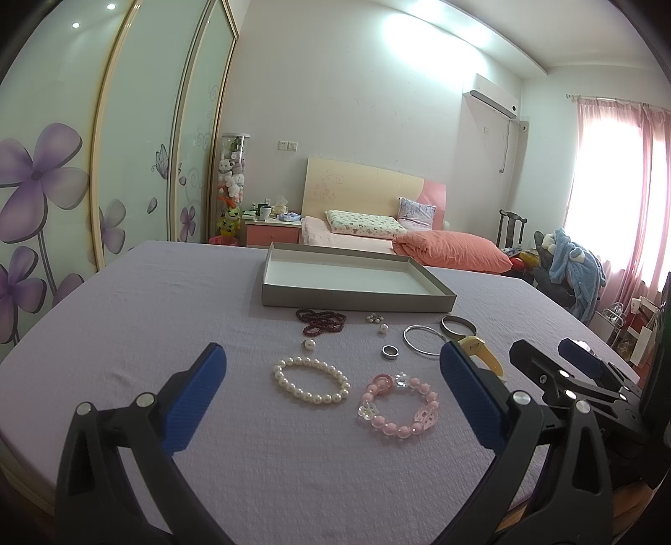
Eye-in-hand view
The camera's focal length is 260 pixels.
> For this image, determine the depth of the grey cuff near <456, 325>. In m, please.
0.397 metres from the camera.
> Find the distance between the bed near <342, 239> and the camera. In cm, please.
Roughly 189.3 centimetres from the viewpoint.
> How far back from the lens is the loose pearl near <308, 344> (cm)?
It's 29.4 centimetres away.
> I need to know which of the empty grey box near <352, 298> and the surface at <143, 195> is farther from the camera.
The surface at <143, 195>, it's more distant.
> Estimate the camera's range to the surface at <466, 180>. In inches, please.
101.4 inches from the camera.
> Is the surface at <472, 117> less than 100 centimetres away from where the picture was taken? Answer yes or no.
No.
